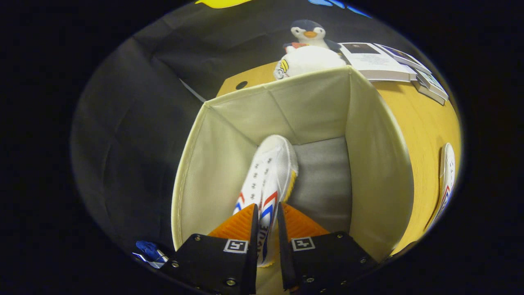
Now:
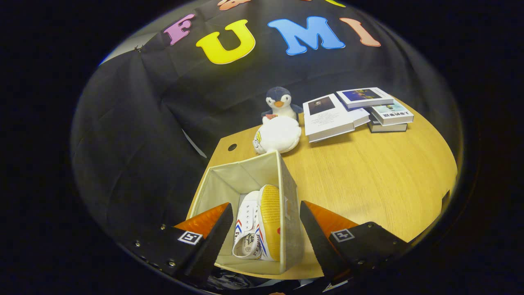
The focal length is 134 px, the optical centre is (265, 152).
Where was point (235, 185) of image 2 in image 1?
[251, 132]
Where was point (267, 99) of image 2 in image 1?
[294, 29]
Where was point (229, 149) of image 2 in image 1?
[237, 87]
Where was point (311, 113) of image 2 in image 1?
[351, 52]
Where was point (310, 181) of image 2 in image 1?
hidden
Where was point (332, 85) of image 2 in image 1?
[363, 35]
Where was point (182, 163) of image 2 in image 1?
[181, 116]
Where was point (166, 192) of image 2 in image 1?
[165, 153]
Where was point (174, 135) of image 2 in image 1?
[170, 87]
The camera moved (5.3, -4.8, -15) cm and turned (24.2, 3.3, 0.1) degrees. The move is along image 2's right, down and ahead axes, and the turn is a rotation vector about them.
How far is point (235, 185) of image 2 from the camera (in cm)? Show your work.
In image 1: (251, 132)
Lens distortion: too large to triangulate
Depth by eye ≈ 38.3 cm
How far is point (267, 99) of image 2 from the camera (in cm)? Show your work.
In image 1: (294, 29)
Lens distortion: too large to triangulate
Depth by eye ≈ 50.7 cm
